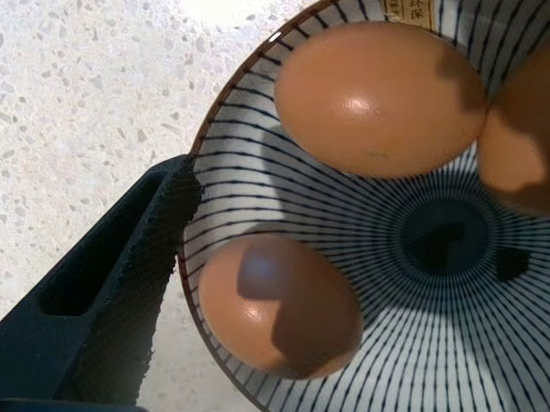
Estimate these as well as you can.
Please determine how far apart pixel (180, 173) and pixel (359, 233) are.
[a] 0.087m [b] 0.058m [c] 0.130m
[a]
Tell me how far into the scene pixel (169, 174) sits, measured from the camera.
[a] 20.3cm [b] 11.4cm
[b]
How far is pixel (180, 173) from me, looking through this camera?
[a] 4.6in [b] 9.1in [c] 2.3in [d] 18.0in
[a]
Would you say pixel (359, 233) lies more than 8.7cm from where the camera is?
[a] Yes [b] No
[a]
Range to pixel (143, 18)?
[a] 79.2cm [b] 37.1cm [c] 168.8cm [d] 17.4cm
[d]
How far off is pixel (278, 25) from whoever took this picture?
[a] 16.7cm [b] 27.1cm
[a]
